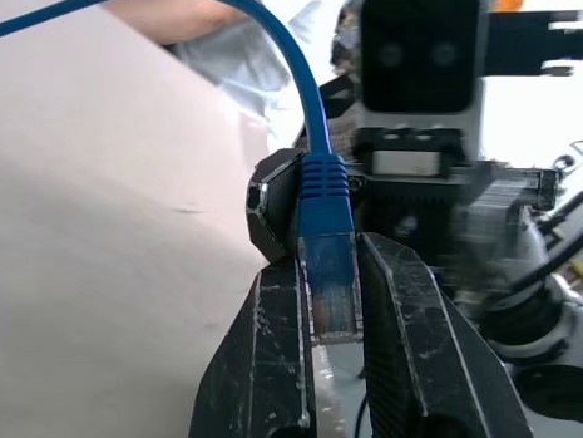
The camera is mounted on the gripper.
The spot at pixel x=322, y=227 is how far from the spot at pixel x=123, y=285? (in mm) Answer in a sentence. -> The spot at pixel x=322, y=227 lies at a distance from the spot at pixel x=123, y=285 of about 188 mm.
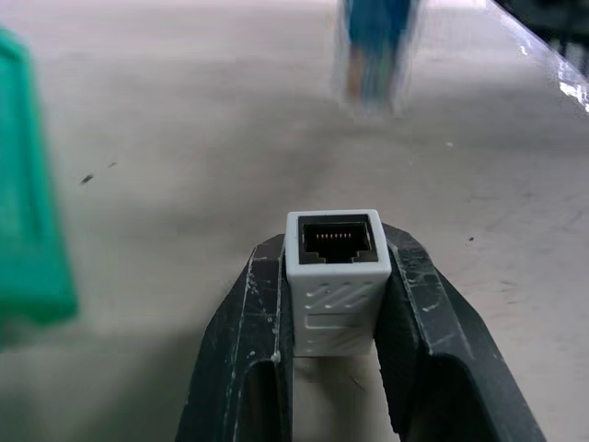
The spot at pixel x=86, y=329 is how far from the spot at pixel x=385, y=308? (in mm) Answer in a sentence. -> The spot at pixel x=86, y=329 lies at a distance from the spot at pixel x=385, y=308 of about 75 mm.
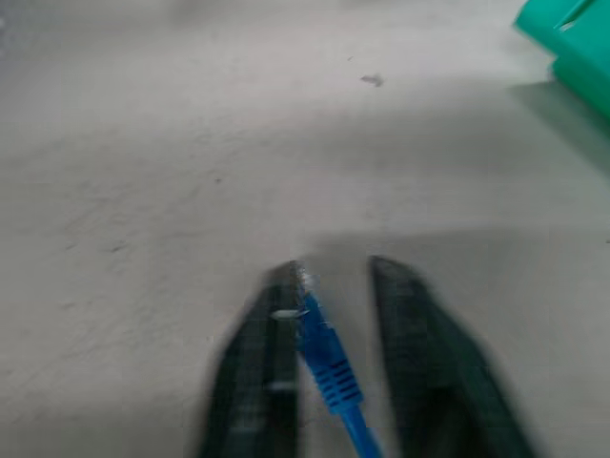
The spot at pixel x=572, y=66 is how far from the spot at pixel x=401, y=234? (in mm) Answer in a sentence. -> The spot at pixel x=572, y=66 lies at a distance from the spot at pixel x=401, y=234 of about 82 mm.
